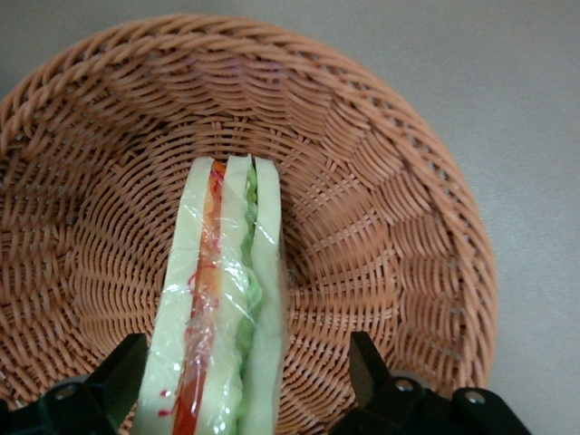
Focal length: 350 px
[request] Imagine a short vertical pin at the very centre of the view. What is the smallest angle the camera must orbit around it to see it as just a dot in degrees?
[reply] 14
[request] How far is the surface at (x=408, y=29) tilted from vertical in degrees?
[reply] 90
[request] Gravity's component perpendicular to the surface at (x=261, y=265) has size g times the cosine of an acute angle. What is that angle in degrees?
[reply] 60
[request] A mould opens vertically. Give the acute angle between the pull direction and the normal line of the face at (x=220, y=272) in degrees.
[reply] 51
